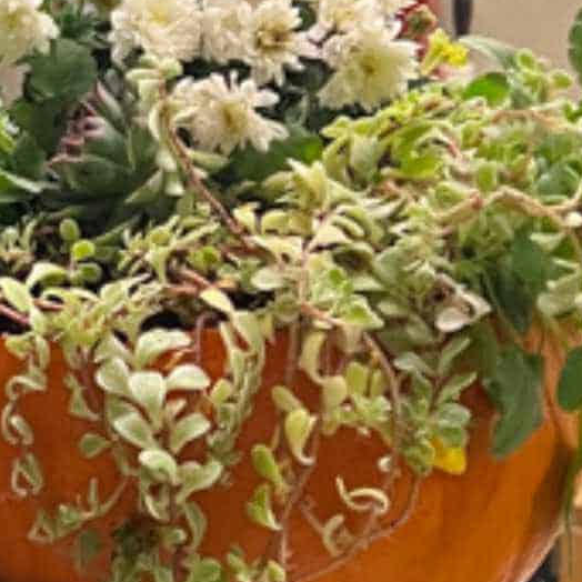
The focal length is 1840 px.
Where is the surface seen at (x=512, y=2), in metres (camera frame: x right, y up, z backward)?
(0.37, 0.49, -3.13)

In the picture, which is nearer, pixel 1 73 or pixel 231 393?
pixel 231 393

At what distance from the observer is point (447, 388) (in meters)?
0.73

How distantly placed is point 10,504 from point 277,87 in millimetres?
215

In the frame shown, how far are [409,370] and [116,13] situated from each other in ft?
0.67

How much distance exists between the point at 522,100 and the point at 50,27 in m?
0.20

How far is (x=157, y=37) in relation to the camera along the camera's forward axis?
77 centimetres

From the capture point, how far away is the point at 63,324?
28.2 inches

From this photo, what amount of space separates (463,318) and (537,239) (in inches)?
1.7

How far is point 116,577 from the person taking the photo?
0.73 m

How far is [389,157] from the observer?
0.77m

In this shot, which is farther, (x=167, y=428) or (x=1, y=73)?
(x=1, y=73)

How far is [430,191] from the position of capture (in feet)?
2.44

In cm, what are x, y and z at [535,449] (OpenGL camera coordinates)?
(11, -7, -80)

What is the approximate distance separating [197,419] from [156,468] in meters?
0.03

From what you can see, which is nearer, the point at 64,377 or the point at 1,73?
the point at 64,377

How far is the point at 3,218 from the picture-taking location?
2.65 feet

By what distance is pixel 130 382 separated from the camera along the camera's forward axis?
2.27ft

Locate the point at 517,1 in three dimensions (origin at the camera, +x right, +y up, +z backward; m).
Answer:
(0.38, 0.49, -3.13)

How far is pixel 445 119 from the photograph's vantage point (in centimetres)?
77

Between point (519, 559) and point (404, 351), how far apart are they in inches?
6.2
